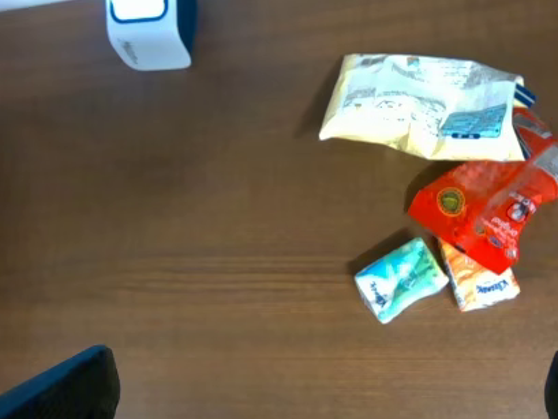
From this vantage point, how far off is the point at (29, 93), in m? 0.637 meters.
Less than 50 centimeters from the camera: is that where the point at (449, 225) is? Yes.
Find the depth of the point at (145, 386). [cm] 47.3 centimeters.
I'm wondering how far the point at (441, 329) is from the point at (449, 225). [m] 0.099 meters.
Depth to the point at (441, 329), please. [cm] 40.6 centimeters.
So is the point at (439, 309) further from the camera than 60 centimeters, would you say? No.
